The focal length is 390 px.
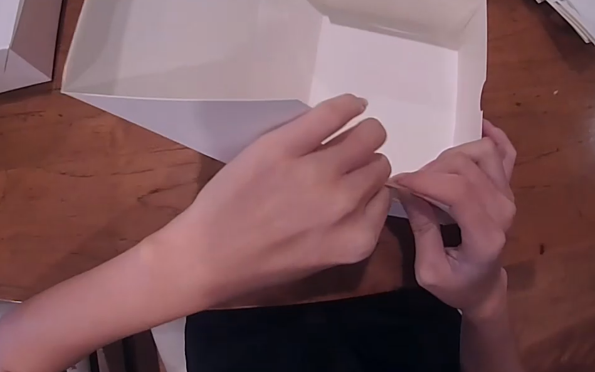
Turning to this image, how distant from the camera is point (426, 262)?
0.224 meters

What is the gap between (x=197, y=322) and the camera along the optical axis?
1.620ft

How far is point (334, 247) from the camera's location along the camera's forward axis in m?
0.173

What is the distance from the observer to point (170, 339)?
526 mm

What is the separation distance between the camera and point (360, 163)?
0.572ft

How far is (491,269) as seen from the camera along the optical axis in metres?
0.211
